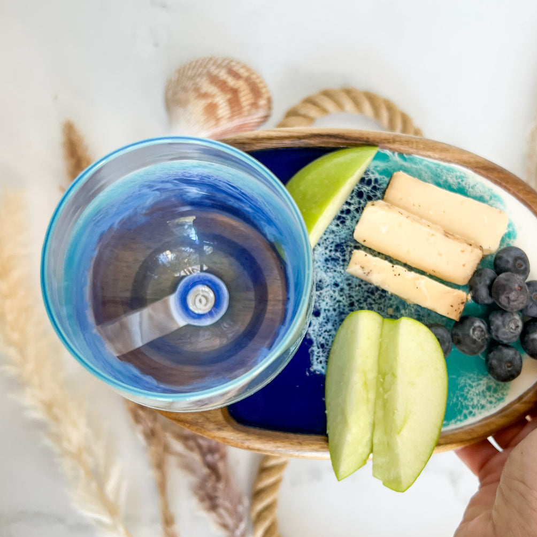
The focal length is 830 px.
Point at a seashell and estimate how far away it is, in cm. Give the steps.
Location: (216, 98)
Edges: (165, 97), (271, 100)
Apparent span = sqrt((271 - 165)**2 + (100 - 97)**2) = 106 px
Real span ~ 5.0 cm
Distance from the camera = focal length * real span / apparent span = 830 * 5.0 / 106 = 39.2 cm
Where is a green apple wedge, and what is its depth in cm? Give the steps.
Location: (407, 402)
Edges: (399, 491), (413, 319)
Apparent span = sqrt((413 - 399)**2 + (491 - 319)**2) = 173 px
Real span ~ 6.5 cm
Distance from the camera = focal length * real span / apparent span = 830 * 6.5 / 173 = 31.2 cm
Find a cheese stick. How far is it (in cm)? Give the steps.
Location: (417, 243)
Edges: (360, 217), (475, 269)
Apparent span = sqrt((475 - 360)**2 + (269 - 217)**2) = 126 px
Real span ~ 4.9 cm
Distance from the camera = focal length * real span / apparent span = 830 * 4.9 / 126 = 32.3 cm
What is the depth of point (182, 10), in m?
0.40
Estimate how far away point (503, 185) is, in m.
0.33
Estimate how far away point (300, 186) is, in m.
0.32
